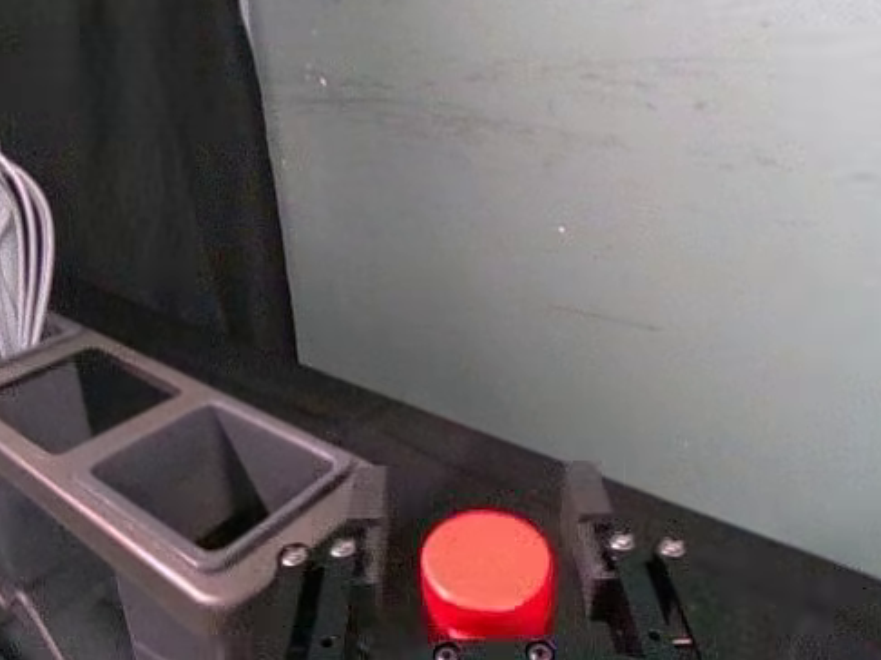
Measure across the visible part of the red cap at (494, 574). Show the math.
Physical size ~ 3.0 cm
Opposite edges: (419, 580), (555, 570)
Size in pixels = sqrt((555 - 419)**2 + (580 - 570)**2) = 136 px
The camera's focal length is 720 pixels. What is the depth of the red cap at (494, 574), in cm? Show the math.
Depth = focal length * physical size / size in pixels = 720 * 3.0 / 136 = 15.9 cm
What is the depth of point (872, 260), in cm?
58.0
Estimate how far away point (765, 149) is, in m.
0.604
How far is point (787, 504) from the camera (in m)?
0.683
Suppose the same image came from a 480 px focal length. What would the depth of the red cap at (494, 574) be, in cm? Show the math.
Depth = focal length * physical size / size in pixels = 480 * 3.0 / 136 = 10.6 cm
